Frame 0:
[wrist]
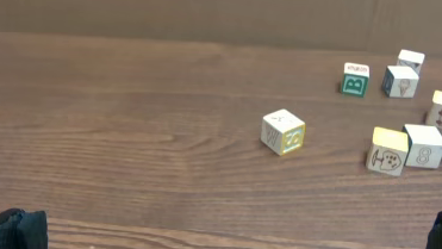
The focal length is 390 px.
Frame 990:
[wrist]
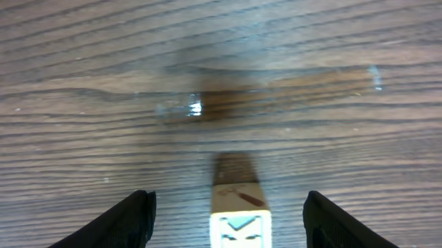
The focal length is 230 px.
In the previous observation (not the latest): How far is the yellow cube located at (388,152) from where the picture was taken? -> The yellow cube located at (388,152) sits about 35 centimetres away.
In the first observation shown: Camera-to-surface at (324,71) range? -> Roughly 54 centimetres.
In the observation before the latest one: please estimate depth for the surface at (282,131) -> 37 centimetres, roughly.
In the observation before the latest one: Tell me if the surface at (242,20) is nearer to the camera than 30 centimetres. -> no
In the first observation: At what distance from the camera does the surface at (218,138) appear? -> About 41 centimetres.
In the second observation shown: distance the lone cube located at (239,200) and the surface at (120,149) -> They're about 8 centimetres apart.
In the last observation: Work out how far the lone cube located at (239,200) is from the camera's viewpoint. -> 12 centimetres.
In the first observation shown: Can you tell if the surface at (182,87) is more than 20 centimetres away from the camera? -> yes
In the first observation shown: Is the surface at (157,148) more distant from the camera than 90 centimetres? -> no
